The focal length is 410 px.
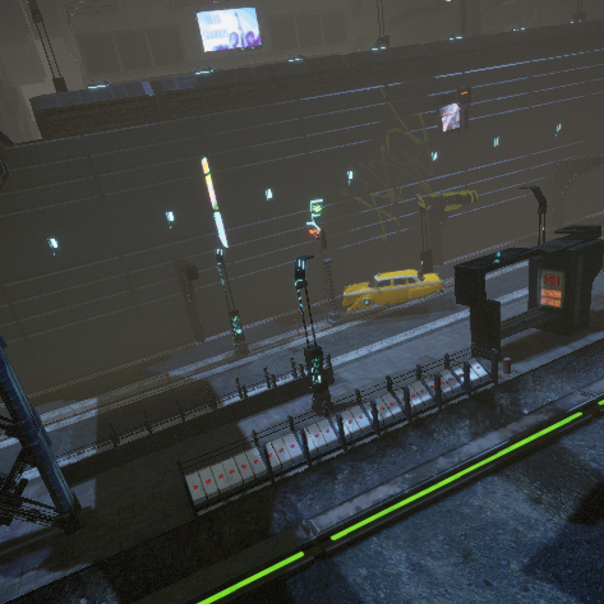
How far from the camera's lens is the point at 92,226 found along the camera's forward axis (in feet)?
69.0

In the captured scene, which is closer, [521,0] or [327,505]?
[327,505]

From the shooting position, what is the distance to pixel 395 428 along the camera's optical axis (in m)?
12.8

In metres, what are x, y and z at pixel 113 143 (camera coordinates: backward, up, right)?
(-20.73, 7.89, -9.62)

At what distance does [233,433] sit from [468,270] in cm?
1003

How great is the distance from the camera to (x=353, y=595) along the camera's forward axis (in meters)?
8.78

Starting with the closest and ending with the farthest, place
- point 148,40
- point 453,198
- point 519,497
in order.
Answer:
point 519,497
point 453,198
point 148,40

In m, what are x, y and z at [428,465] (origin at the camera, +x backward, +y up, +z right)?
(-11.55, -4.68, 3.54)

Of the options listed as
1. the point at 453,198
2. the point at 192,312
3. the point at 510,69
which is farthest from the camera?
the point at 510,69

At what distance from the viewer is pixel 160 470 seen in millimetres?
12471

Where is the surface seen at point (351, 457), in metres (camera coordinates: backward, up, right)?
(-12.11, -4.75, 1.47)

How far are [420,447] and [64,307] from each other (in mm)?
18904

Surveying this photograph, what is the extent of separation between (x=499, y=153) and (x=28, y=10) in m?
37.8

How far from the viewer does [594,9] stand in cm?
4840

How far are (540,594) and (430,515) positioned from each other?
280cm

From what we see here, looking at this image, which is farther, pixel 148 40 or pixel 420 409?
pixel 148 40

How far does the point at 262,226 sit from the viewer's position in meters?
25.0

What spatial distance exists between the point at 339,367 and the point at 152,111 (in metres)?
16.4

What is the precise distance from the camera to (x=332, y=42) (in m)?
41.2

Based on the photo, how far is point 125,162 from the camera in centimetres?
2113

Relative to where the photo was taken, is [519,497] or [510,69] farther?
[510,69]

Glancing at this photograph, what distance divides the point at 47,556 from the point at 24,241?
1581 centimetres

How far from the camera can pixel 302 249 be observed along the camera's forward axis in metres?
26.4
